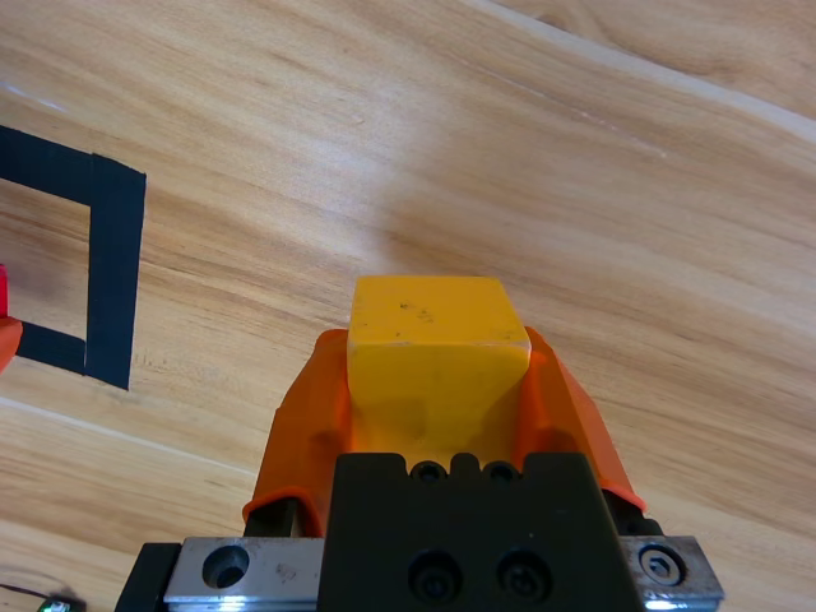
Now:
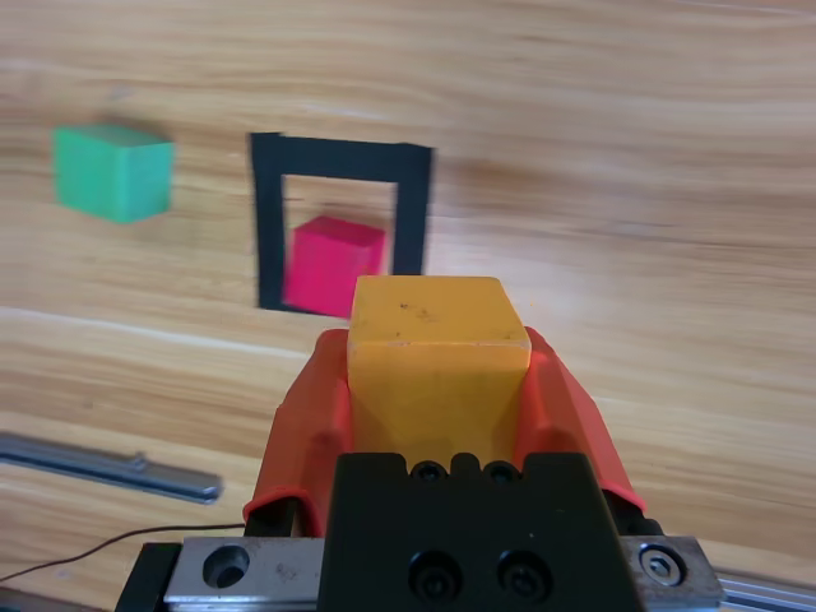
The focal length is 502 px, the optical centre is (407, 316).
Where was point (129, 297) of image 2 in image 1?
out of view
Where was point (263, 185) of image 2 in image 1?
out of view
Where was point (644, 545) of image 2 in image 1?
on the gripper
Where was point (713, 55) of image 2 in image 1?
[514, 151]
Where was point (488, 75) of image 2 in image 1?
[222, 95]
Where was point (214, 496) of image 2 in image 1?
out of view
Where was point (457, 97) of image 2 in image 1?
[177, 113]
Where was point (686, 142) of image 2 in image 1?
[470, 248]
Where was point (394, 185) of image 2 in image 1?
[90, 210]
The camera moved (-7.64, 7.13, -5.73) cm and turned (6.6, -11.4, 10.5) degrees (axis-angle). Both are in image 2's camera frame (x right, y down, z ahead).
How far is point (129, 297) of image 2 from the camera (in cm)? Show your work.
In image 1: out of view, so can't triangulate
Depth ≈ 32.4 cm
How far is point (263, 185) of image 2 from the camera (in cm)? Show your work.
In image 1: out of view, so can't triangulate
Depth ≈ 27.9 cm
